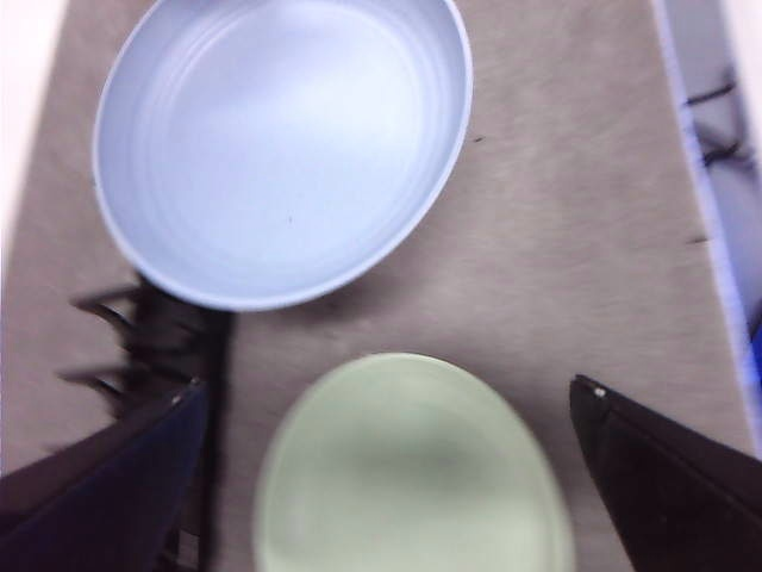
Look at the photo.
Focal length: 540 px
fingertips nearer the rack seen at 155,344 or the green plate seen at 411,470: green plate
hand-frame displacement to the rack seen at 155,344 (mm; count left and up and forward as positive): [+195, -131, +291]
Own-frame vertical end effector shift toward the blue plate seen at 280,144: up
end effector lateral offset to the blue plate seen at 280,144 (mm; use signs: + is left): +63
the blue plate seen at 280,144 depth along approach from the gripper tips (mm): 203
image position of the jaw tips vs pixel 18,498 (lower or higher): higher
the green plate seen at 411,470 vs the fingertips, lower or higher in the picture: lower
